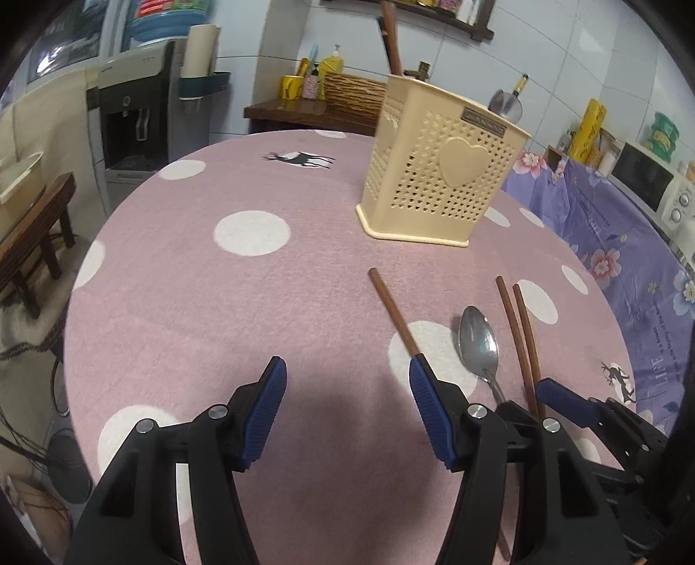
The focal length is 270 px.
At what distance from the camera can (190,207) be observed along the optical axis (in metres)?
0.234

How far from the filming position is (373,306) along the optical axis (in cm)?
19.7

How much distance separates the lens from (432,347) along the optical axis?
18.3 cm

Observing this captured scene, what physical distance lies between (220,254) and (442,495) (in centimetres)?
23.2

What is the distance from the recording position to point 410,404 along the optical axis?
14.9 cm

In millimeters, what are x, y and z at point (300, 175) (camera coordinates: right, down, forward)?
(-64, -154, 326)

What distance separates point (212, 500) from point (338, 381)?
0.113 m

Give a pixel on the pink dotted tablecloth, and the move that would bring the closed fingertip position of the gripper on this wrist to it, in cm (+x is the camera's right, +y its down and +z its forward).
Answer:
(226, 304), offset (-8.3, -2.6, 3.8)

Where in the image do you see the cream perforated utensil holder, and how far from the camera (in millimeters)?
(439, 173), 212 millimeters

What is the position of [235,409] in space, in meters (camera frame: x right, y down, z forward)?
(-0.038, 0.040, 0.078)

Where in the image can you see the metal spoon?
(478,343)

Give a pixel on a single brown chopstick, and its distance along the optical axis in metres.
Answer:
(391, 311), 0.194 metres

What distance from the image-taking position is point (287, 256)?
214 mm

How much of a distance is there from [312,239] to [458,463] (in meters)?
0.210

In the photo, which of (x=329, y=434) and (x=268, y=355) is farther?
(x=268, y=355)

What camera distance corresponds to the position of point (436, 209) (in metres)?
0.245

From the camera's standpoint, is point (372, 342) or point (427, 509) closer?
point (427, 509)

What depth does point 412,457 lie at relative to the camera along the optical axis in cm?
12.6

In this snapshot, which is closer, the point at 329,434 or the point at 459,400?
the point at 459,400

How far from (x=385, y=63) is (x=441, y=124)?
1062 mm

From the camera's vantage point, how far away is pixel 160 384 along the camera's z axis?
0.119 metres
